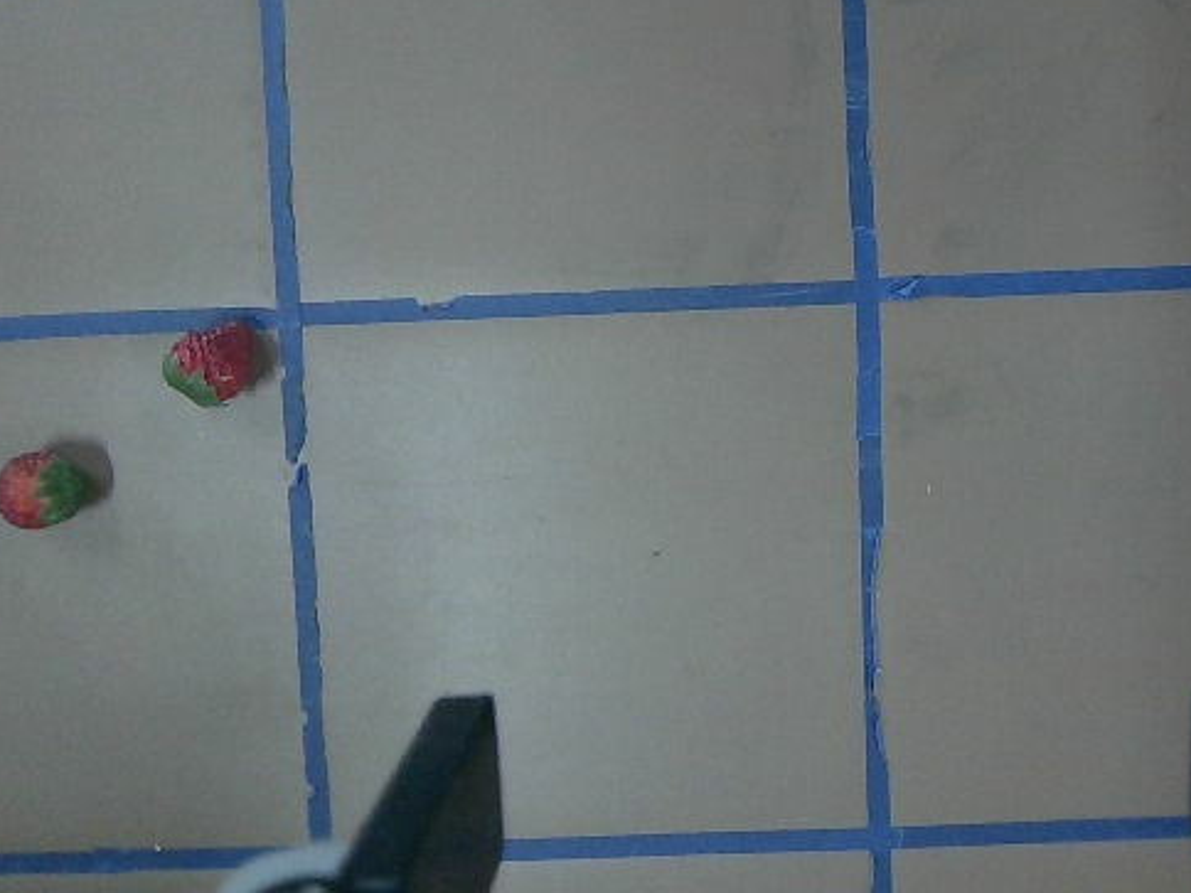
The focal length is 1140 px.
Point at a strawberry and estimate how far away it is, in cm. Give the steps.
Location: (40, 488)
Opposite edges: (10, 461), (66, 517)
Size in the image = sqrt((66 - 10)^2 + (517 - 461)^2) = 79 px
Real size ≈ 3.1 cm
Distance = focal length * real size / size in the image = 1140 * 3.1 / 79 = 44.7 cm
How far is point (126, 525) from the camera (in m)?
0.487
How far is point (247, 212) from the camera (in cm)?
47.9
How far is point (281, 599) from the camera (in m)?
0.489
